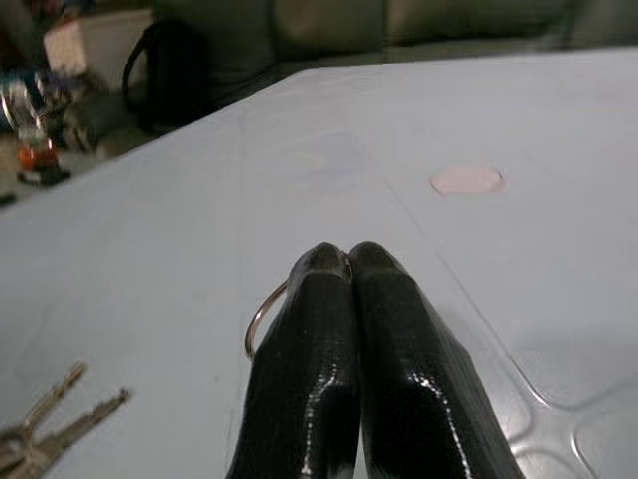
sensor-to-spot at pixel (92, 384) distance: 17.0cm.
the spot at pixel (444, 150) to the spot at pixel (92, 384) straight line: 29.7cm.
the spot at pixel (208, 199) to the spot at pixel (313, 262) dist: 24.9cm.
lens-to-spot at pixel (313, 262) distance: 8.2cm.
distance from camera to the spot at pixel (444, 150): 34.1cm.
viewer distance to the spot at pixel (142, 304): 21.2cm.
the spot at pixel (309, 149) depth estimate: 38.8cm.
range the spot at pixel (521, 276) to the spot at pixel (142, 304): 19.2cm.
